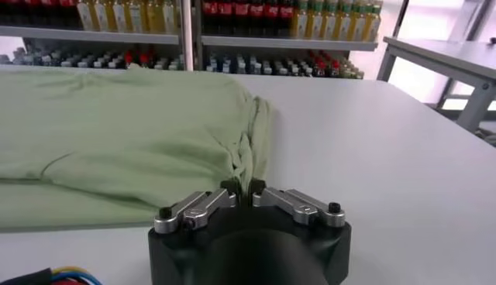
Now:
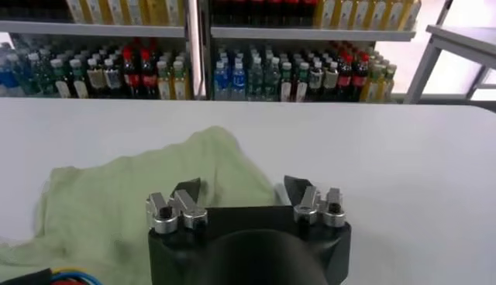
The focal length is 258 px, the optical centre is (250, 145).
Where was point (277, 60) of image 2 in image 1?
[259, 65]
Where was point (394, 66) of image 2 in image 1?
[362, 73]
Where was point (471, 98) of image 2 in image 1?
[442, 107]
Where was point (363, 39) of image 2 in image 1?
[333, 48]
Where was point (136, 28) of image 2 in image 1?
[137, 35]
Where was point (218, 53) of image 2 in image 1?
[208, 60]
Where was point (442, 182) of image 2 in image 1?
[327, 109]
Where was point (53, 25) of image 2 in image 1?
[66, 31]
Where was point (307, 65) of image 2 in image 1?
[285, 70]
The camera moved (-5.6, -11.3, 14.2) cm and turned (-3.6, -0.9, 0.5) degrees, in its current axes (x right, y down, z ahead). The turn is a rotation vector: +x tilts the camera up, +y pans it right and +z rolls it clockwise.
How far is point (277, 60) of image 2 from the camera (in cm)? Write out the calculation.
Same point in image 1: (259, 65)
Lens distortion: small
Corrected for the turn = (259, 65) rotated by (3.6, 0.9, -0.5) degrees = (263, 47)
Parallax in x = 263 - 277 = -14 px
Pixels from centre = 263 - 250 = 13 px
Depth = (focal length * move right - pixels from centre * move ahead) / parallax = (258 * (-5.6) - 13 * 14.2) / (-14) = (-1444.8 - 184.6) / (-14) = -1629.4 / (-14) = 116.4 cm
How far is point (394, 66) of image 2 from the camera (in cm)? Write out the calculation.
Same point in image 1: (362, 73)
Lens distortion: small
Corrected for the turn = (362, 73) rotated by (3.6, 0.9, -0.5) degrees = (368, 54)
Parallax in x = 368 - 394 = -26 px
Pixels from centre = 368 - 250 = 118 px
Depth = (focal length * move right - pixels from centre * move ahead) / parallax = (258 * (-5.6) - 118 * 14.2) / (-26) = (-1444.8 - 1675.6) / (-26) = -3120.4 / (-26) = 120.0 cm
